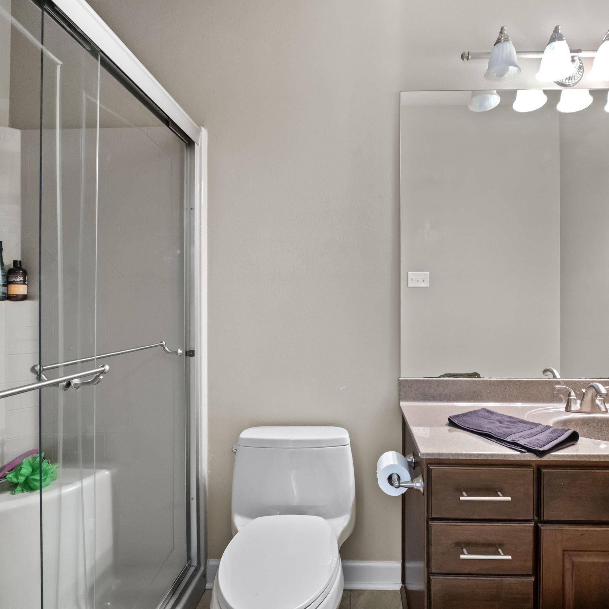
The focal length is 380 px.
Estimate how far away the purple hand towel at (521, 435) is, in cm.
127.4
